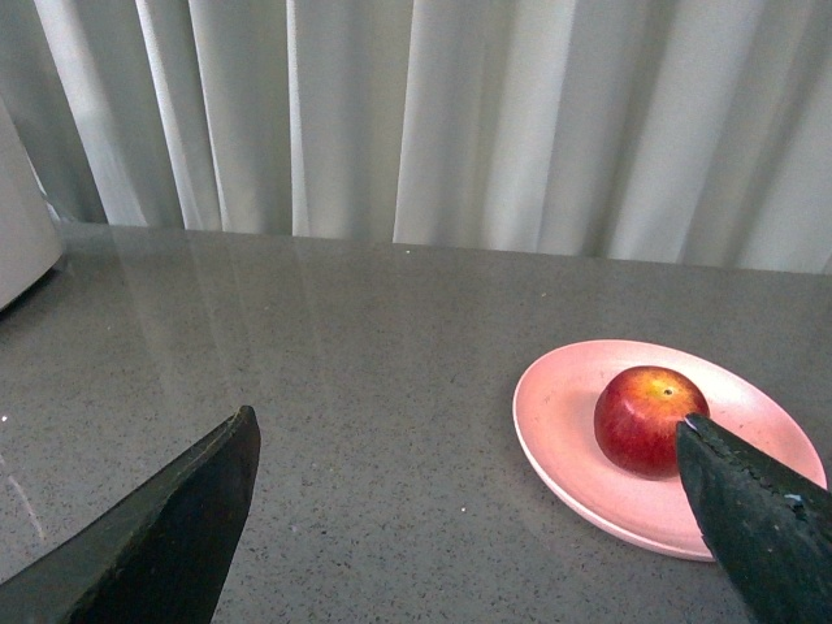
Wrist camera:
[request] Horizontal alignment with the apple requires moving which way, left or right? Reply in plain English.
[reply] Right, judging by the image.
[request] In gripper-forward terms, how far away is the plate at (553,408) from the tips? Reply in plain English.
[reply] 27.2 centimetres from the fingertips.
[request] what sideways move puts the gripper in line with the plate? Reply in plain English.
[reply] Should be 11.1 centimetres to the right.
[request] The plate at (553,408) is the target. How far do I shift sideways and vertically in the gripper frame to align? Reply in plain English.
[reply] The gripper should go 11.1 centimetres to the right and 22.1 centimetres down.
